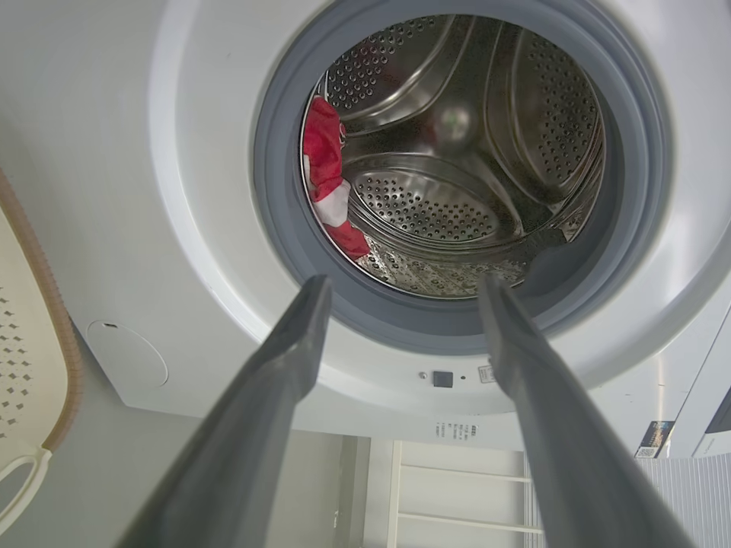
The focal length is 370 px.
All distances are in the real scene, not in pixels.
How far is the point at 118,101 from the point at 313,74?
0.541ft

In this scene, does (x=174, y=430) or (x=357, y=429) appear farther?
(x=174, y=430)

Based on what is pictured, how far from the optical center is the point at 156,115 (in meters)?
0.321

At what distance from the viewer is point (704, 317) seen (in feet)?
0.956

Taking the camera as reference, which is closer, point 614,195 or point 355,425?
point 614,195

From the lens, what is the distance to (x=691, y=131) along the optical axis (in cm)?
23.9

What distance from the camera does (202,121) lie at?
1.082 feet

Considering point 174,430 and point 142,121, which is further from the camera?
point 174,430

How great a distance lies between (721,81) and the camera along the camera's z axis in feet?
0.719

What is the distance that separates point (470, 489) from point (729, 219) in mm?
2448

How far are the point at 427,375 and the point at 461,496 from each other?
2.266 metres

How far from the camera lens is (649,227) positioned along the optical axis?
279 mm

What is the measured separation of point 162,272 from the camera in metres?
0.406

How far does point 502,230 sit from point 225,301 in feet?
1.714

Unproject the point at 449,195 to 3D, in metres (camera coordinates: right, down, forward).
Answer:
(0.159, -0.148, 0.697)

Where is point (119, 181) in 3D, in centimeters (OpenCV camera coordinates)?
(-22.0, -8.4, 35.9)

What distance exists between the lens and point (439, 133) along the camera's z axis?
640 mm
